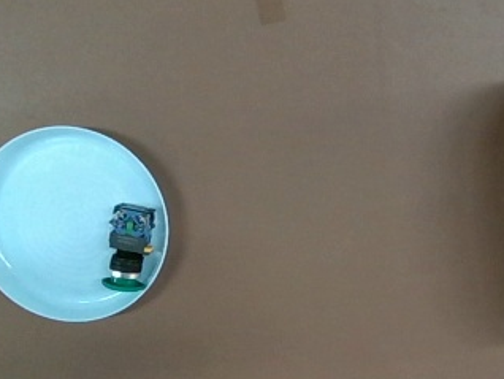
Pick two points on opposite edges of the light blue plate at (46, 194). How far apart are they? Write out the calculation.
Real size ≈ 18.4 cm
Edges: (68, 127), (68, 321)
Size in the image = 321 − 127 = 194 px
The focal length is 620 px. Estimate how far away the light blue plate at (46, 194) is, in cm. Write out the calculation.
Distance = focal length × real size ÷ size in the image = 620 × 18.4 ÷ 194 = 58.8 cm
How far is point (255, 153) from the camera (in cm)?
57.9
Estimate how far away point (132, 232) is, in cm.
56.1
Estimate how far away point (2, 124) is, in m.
0.572
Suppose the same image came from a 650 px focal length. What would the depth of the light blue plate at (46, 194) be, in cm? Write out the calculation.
Distance = focal length × real size ÷ size in the image = 650 × 18.4 ÷ 194 = 61.6 cm
